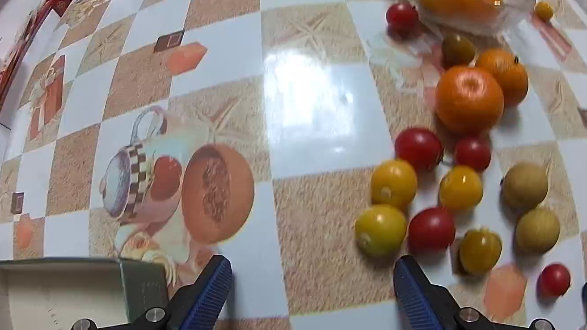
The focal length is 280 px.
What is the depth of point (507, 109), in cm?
14.2
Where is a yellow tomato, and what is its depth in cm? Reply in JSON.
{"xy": [393, 184], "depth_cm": 11.4}
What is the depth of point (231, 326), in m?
0.117
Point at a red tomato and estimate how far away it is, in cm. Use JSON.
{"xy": [417, 146], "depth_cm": 11.9}
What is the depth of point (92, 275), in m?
0.119
